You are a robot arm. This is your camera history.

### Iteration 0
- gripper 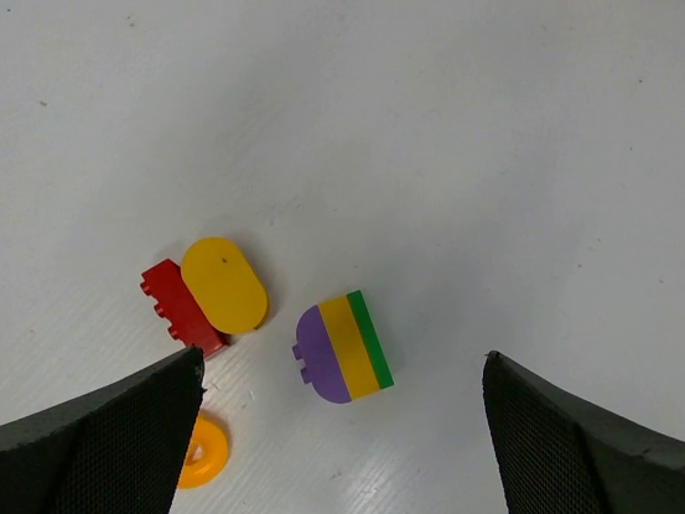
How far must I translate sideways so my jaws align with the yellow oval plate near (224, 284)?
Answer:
7.8 cm to the left.
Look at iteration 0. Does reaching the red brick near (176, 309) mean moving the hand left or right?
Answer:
Left.

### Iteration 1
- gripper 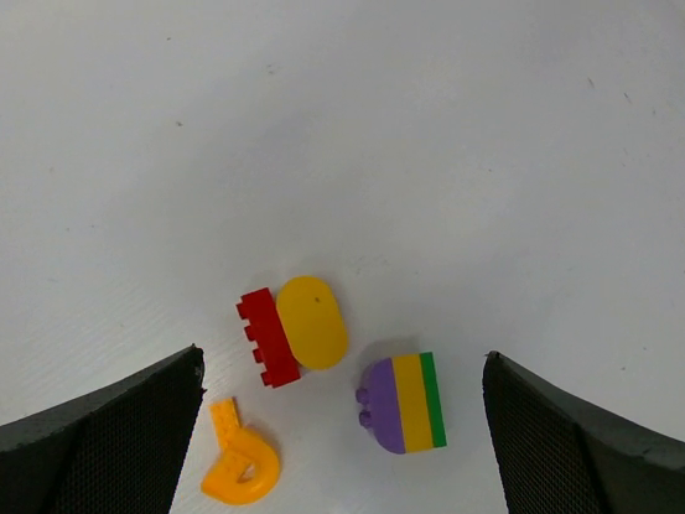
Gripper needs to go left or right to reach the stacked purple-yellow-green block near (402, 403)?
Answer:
Right.

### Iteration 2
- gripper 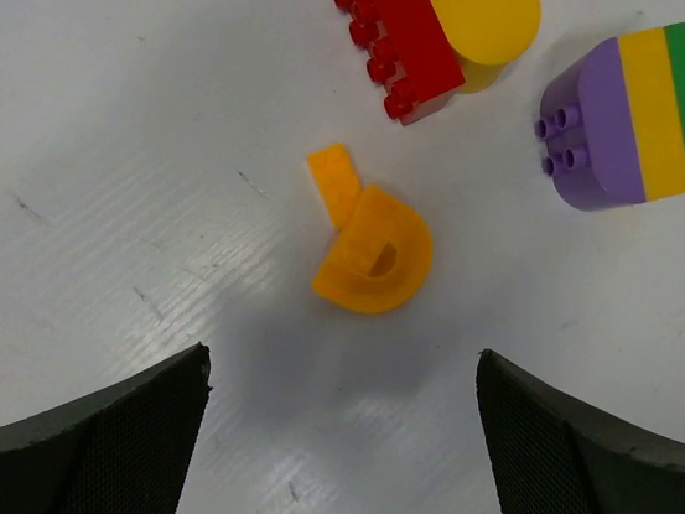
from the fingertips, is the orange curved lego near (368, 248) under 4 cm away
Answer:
No.
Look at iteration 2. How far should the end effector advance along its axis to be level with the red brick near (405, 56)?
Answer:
About 9.6 cm.
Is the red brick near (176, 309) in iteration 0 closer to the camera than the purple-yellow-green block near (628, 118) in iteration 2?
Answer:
No.
